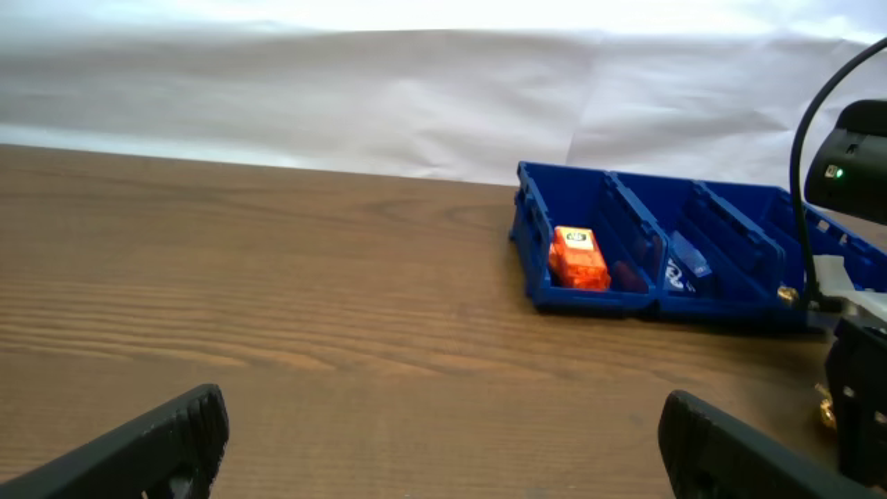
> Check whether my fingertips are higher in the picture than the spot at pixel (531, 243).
No
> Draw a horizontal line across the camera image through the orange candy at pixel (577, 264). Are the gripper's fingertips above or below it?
Below
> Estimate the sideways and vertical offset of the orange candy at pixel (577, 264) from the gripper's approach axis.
10.6 cm right and 10.9 cm down
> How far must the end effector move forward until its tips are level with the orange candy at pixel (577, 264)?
Around 27.8 cm
